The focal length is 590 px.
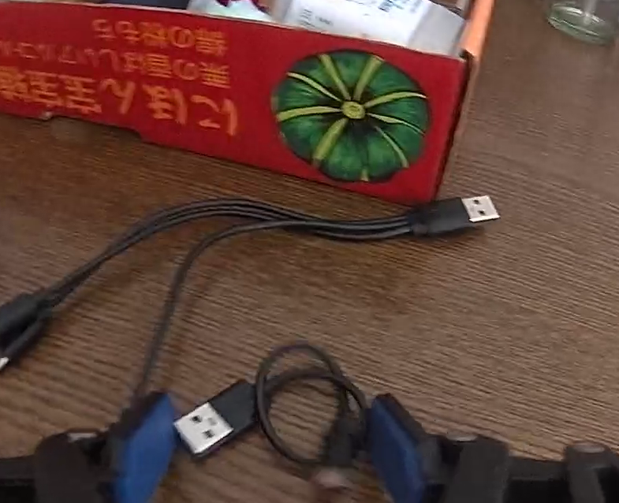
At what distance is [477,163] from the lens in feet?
0.865

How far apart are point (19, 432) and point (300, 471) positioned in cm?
8.7

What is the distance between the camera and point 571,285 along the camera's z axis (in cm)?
21.3

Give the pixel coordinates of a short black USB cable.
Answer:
[271, 404]

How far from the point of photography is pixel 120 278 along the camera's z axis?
20.4 cm

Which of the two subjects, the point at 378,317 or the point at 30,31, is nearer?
the point at 378,317

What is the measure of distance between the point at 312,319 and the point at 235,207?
58 millimetres

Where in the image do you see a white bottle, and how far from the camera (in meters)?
(358, 6), 0.254 meters

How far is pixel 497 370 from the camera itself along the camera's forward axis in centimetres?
18.5

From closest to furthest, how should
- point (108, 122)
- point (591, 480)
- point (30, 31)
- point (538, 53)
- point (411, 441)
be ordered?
1. point (591, 480)
2. point (411, 441)
3. point (30, 31)
4. point (108, 122)
5. point (538, 53)

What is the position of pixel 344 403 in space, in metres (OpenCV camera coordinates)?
(0.011, 0.045, 0.172)

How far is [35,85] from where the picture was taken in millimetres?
252

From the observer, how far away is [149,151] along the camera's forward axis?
256 mm

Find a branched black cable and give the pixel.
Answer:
(349, 228)

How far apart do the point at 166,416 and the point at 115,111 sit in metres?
0.169

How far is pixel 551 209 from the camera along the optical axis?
244 mm

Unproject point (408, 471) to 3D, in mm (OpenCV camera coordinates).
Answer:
(18, 39, 98)

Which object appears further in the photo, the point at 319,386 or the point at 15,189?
the point at 15,189

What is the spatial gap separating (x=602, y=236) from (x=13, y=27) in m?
0.278

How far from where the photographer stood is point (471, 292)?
0.208 metres
